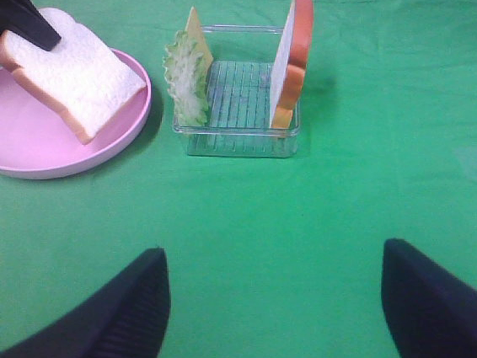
Prompt: Test item: indicate whether the bread near 79,79 is located left or right of the gripper.
Response: left

Prompt: How far ahead of your fingertips is the plate near 40,148, counting only the way the gripper faces? Give it in meters.
Response: approximately 0.340 m

Prompt: For this image, determine the depth of the bread near 79,79. Give it in meters.
Response: approximately 0.448 m

Prompt: Is the plate near 40,148 left or right of the robot hand?
Response: left

